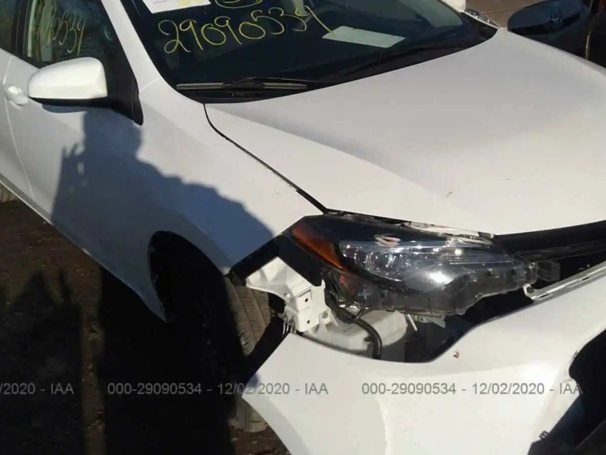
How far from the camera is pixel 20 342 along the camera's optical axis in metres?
3.50

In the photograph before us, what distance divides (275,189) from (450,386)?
739 millimetres

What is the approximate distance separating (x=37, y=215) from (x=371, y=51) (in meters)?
2.72

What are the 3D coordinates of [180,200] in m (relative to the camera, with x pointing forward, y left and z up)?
(2.43, 0.39, 0.09)

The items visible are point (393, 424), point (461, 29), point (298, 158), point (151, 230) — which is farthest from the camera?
point (461, 29)

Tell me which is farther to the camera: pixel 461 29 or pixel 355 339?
pixel 461 29

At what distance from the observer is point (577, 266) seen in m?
2.10

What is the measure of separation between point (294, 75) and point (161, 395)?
4.44ft

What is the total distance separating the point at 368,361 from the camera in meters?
1.92

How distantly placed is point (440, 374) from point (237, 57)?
1543 millimetres

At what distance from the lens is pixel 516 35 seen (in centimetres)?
328

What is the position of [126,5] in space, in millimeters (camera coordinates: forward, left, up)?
(2921, 671, 847)

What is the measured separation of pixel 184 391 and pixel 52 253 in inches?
64.1

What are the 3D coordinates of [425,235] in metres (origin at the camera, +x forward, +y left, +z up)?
(1.99, -0.33, -0.02)

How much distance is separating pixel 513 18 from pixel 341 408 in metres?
4.87

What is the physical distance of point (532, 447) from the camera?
187 cm

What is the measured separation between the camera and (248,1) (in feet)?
10.3

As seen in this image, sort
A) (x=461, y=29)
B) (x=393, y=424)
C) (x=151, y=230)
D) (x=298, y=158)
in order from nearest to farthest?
(x=393, y=424)
(x=298, y=158)
(x=151, y=230)
(x=461, y=29)

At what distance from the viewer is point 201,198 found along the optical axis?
2352mm

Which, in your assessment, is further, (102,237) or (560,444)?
(102,237)

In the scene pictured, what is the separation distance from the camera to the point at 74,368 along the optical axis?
10.7ft

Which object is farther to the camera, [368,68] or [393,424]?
[368,68]

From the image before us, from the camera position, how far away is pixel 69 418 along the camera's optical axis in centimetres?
298
